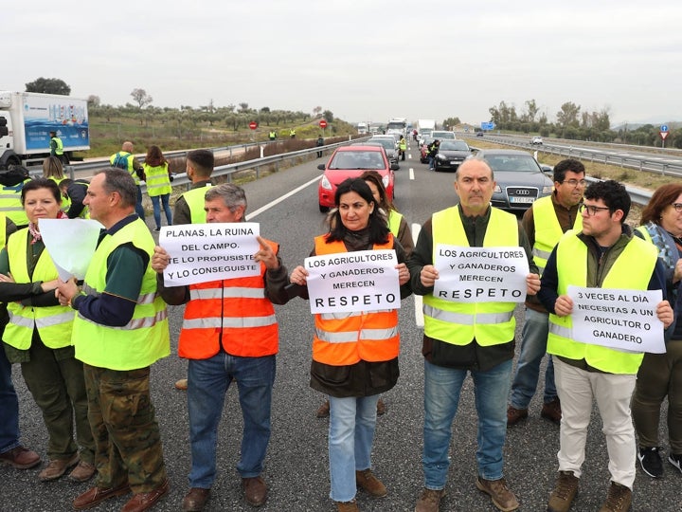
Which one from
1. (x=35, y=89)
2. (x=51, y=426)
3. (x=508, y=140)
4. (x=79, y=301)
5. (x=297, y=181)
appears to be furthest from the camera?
(x=35, y=89)

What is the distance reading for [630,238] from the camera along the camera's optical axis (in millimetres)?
2998

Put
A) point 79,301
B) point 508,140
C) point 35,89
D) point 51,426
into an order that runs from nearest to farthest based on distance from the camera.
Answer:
point 79,301, point 51,426, point 508,140, point 35,89

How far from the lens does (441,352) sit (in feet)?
10.0

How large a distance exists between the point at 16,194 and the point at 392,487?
12.7 ft

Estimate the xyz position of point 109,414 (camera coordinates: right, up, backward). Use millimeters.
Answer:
(-1344, -921, -3033)

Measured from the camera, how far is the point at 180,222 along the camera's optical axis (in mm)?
4148

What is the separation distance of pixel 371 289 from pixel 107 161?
77.8 ft

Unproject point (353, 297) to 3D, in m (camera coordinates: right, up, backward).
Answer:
(0.07, -0.24, -3.03)

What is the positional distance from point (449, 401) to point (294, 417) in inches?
56.3

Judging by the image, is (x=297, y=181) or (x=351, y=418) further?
(x=297, y=181)

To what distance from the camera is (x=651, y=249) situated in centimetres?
296

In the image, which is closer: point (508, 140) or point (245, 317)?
point (245, 317)

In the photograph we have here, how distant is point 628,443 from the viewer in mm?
3023

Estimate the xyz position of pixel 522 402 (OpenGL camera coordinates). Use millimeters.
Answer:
(1395, -1125, -4020)

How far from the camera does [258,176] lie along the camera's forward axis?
20.5 m

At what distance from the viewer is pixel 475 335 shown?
119 inches

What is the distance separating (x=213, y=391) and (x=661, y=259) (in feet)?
9.43

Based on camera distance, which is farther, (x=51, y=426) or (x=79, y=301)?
(x=51, y=426)

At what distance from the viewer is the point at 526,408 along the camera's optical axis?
403 centimetres

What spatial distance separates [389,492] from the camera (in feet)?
10.6

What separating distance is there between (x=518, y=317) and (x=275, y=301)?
424cm

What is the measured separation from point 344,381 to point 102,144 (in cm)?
4153
